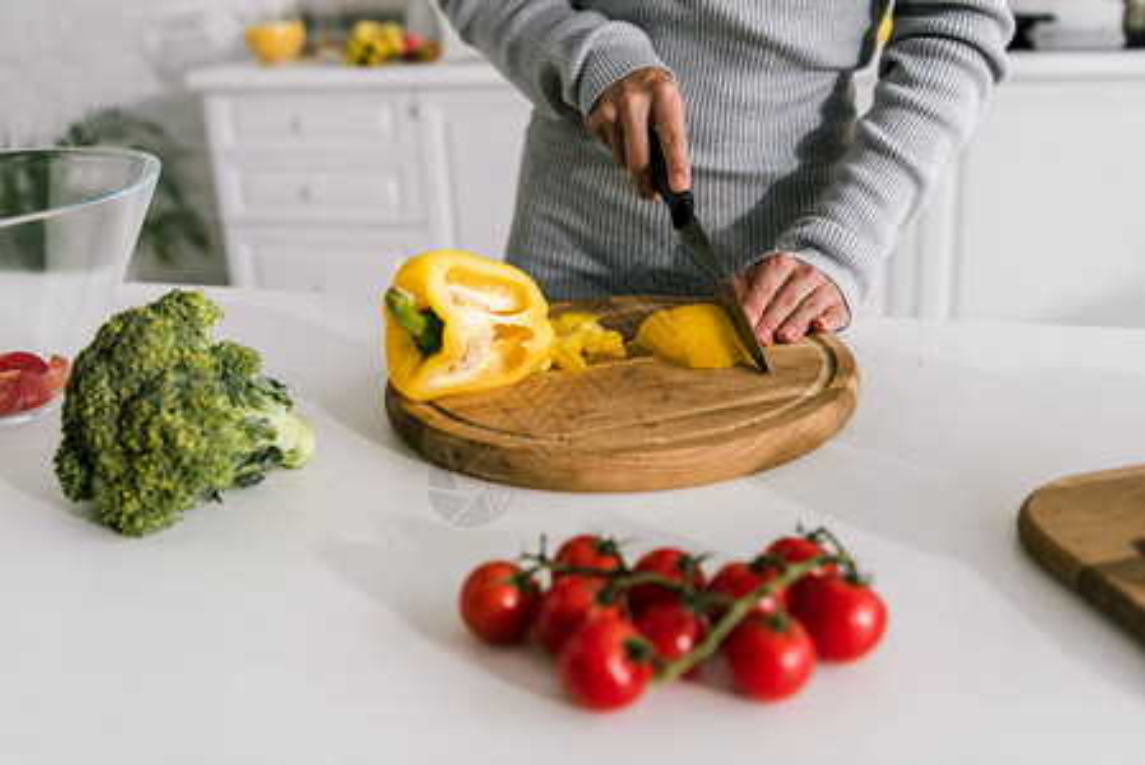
Kindly provide the distance between the kitchen knife @ (705, 253) and the sliced yellow pepper @ (462, 325).
Options: 64 cm | 18 cm | 34 cm
18 cm
What is the distance between the camera and the cherry tomato @ (605, 664)?
Options: 77 cm | 43 cm
77 cm
Camera-to-sliced yellow pepper @ (462, 325) range?
Options: 50 cm | 106 cm
106 cm
In this picture, how far from the camera is the wooden board @ (636, 419)?
Options: 174 cm | 59 cm | 102 cm
102 cm
Which of the kitchen knife @ (705, 253) and the broccoli @ (172, 416) is the camera farther from?
Options: the kitchen knife | the broccoli
the kitchen knife
How far off is the wooden board @ (636, 419) from the cherry tomato @ (605, 664)?
Options: 57 cm | 27 cm
27 cm
